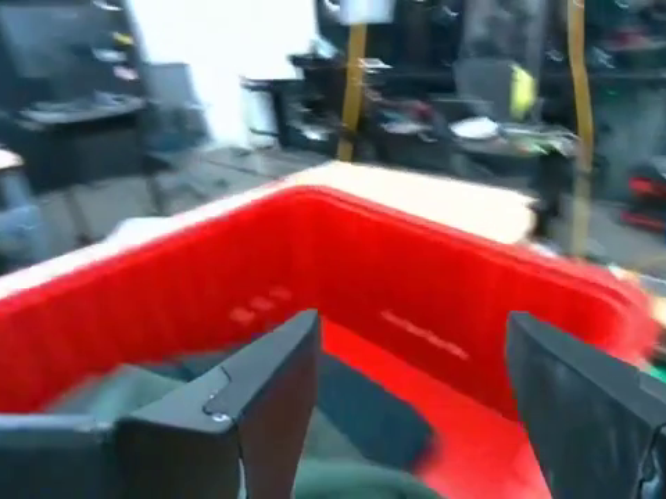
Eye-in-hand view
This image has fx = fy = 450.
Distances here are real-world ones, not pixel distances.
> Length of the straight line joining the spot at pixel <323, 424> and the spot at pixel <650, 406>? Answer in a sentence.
The distance of the spot at pixel <323, 424> from the spot at pixel <650, 406> is about 382 millimeters.
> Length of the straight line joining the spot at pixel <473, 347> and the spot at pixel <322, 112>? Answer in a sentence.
The distance of the spot at pixel <473, 347> from the spot at pixel <322, 112> is about 2253 millimeters.
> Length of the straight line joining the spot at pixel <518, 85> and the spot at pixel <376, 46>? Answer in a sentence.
The distance of the spot at pixel <518, 85> from the spot at pixel <376, 46> is about 1698 millimeters.
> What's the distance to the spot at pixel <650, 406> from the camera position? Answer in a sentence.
The distance from the camera to the spot at pixel <650, 406> is 58 millimeters.
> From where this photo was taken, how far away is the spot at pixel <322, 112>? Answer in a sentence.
The camera sees the spot at pixel <322, 112> at a depth of 2543 millimeters.
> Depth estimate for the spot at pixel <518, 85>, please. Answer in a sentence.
The camera sees the spot at pixel <518, 85> at a depth of 2245 millimeters.
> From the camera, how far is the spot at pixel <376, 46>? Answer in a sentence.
The z-distance from the camera to the spot at pixel <376, 46> is 3621 millimeters.
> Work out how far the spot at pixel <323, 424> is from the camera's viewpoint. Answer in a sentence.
As far as I can tell, the spot at pixel <323, 424> is 410 millimeters from the camera.
